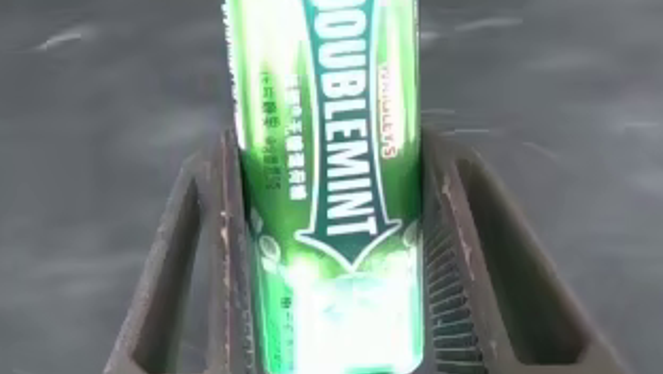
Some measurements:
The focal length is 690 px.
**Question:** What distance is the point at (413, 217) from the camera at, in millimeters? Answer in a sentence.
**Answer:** From the lens, the point at (413, 217) is about 117 millimeters away.

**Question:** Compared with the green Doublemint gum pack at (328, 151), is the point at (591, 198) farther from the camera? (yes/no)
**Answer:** yes

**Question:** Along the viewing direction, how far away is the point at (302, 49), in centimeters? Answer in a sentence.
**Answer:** From where the picture was taken, the point at (302, 49) is about 10.1 centimeters away.

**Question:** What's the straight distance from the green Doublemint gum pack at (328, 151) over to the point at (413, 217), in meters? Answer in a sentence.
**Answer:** The segment joining the green Doublemint gum pack at (328, 151) and the point at (413, 217) has a length of 0.020 meters.

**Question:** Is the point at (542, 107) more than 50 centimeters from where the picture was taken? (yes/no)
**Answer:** no

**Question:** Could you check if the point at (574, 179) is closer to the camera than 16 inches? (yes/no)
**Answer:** yes

